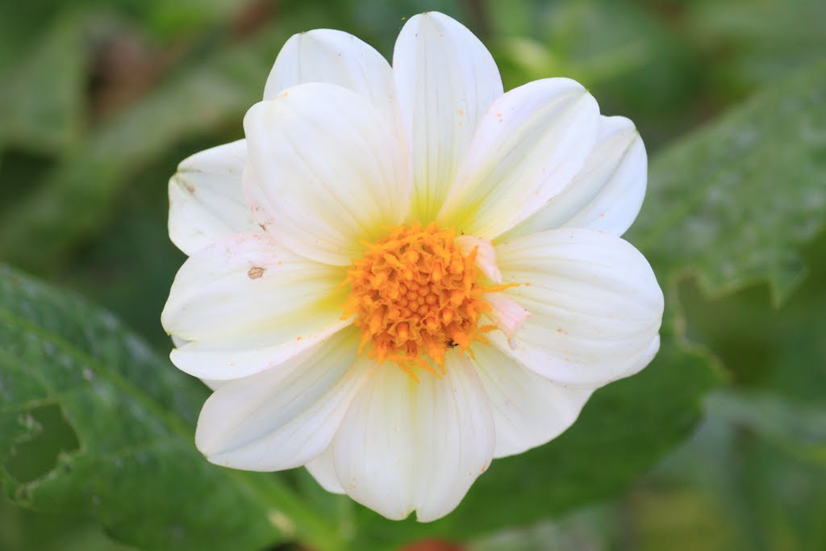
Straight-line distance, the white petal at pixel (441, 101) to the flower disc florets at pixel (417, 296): three centimetres.
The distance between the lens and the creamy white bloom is twenty centimetres.
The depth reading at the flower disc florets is twenty-one centimetres.
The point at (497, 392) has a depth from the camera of twenty-one centimetres.
